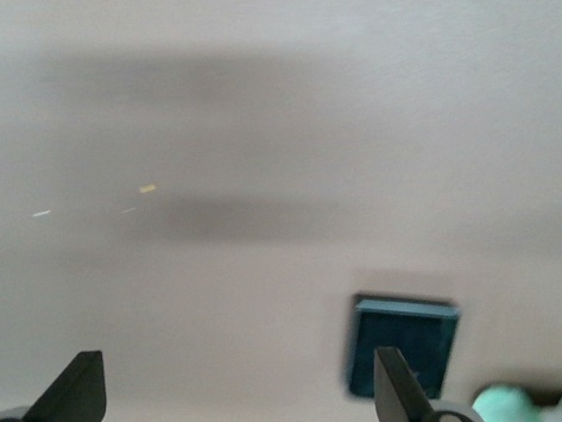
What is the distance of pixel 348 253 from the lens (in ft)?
1.07

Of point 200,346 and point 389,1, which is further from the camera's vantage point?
point 200,346

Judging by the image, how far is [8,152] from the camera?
309 mm

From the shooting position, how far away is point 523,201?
1.013 ft

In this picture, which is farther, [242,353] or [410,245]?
[242,353]

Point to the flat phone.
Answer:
(405, 345)

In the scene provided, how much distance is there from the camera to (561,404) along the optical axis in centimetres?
34.4

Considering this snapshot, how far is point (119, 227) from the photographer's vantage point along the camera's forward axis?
325mm

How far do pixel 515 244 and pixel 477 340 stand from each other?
7.9cm

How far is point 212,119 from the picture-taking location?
0.30 meters

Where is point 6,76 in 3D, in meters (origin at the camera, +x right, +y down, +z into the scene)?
(-0.180, -0.088, 0.292)

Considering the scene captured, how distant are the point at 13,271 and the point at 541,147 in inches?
14.95

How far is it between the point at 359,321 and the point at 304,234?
0.07 m

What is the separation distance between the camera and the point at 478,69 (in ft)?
0.92

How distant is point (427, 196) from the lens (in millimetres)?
310

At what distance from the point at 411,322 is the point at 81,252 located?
9.56 inches

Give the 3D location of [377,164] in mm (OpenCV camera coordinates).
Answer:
(63, -31, 304)

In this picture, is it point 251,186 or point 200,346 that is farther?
point 200,346
